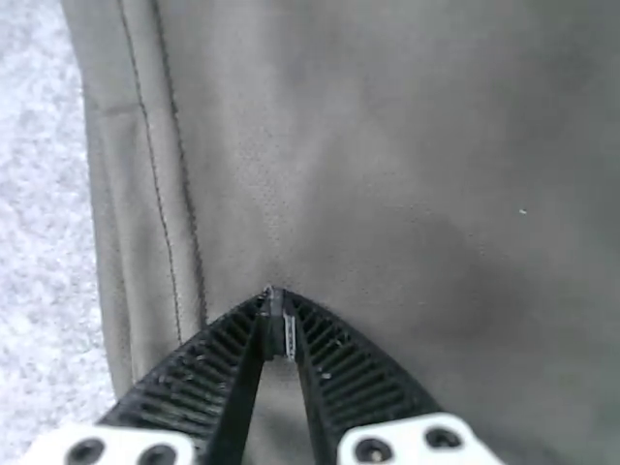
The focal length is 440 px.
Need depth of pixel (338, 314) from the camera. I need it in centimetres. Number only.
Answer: 14.2
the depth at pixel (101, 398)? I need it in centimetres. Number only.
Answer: 13.0
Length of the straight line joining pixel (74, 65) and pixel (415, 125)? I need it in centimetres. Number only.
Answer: 9.1
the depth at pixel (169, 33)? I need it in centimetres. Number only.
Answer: 12.0
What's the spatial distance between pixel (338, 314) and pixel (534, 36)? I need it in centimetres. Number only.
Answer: 9.7
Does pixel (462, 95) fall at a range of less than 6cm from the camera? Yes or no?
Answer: no
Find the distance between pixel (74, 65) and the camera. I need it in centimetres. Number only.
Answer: 10.8
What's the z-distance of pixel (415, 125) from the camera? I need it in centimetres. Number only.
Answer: 12.8
